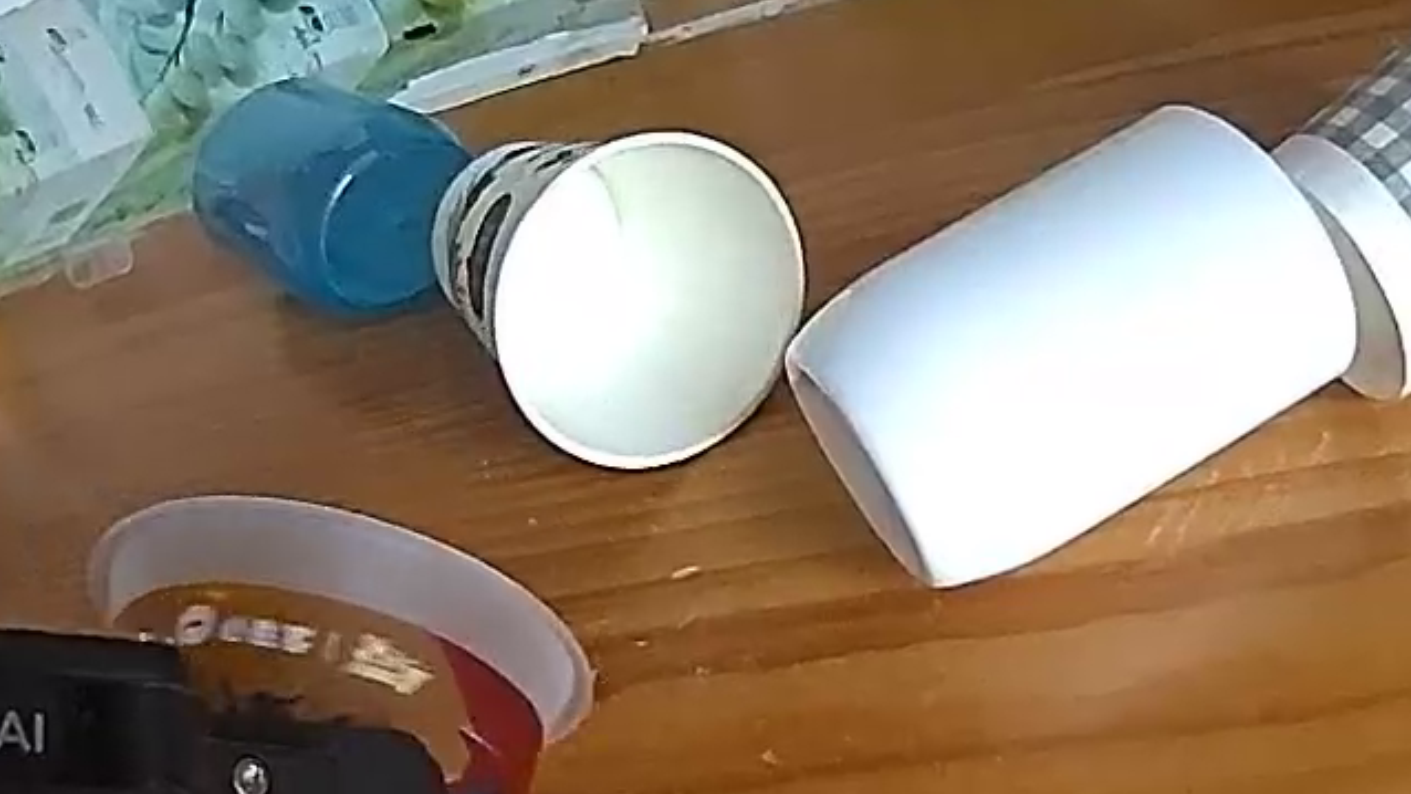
<question>Suppose the camera were aimed squarely at the small white cup at [631, 284]. Which way, right or left, should it pan to center the blue cup at [323, 184]?</question>
<answer>left</answer>
<question>Tallying items from right to left across the image, does the small white cup at [631, 284] get tallied before the blue cup at [323, 184]?</question>
<answer>yes</answer>
